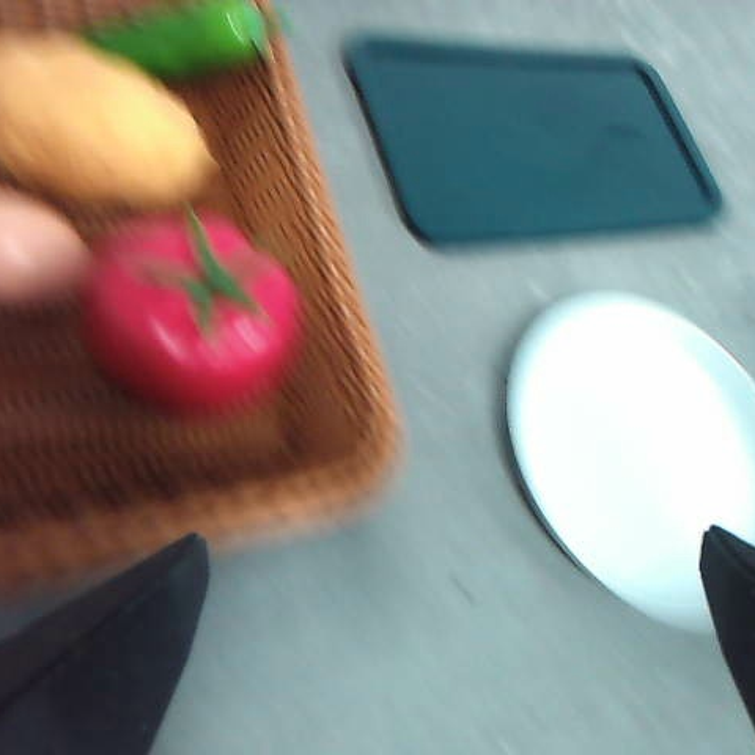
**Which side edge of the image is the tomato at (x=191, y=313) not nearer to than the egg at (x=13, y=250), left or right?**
left

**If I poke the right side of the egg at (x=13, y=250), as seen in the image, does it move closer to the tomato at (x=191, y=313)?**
no

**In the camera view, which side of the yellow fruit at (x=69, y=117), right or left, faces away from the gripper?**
left

